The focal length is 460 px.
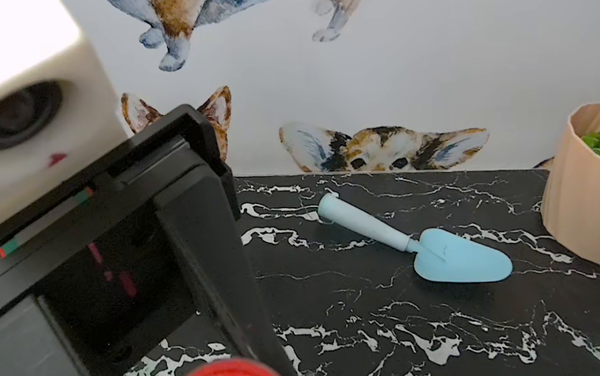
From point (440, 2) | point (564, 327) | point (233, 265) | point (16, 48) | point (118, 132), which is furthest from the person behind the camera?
point (440, 2)

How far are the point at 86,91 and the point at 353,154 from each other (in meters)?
0.61

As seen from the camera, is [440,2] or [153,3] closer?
[153,3]

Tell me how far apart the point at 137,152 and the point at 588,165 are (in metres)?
0.47

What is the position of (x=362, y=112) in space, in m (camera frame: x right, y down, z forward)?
(0.079, -0.096, 0.627)

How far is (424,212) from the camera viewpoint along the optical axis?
0.58 meters

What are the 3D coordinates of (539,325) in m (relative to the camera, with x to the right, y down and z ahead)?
(0.222, 0.118, 0.484)

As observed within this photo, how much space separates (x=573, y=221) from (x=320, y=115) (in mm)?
299

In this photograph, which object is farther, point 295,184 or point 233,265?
point 295,184

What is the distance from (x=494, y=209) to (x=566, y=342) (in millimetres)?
161

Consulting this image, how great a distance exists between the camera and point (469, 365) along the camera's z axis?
17.64 inches

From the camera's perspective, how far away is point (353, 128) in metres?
0.64

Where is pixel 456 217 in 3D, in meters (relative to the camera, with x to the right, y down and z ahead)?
(0.179, 0.030, 0.578)

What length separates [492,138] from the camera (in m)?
0.68

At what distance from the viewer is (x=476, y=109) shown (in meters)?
0.64

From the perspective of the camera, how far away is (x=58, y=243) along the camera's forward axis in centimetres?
12.0

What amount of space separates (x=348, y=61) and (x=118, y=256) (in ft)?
1.60

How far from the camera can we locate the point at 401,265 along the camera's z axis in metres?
0.52

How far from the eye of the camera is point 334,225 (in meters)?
0.55

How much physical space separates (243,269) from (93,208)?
47 mm

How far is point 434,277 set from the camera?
1.650 feet

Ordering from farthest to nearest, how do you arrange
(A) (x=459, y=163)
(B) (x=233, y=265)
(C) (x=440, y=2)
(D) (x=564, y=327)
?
(A) (x=459, y=163) > (C) (x=440, y=2) > (D) (x=564, y=327) > (B) (x=233, y=265)
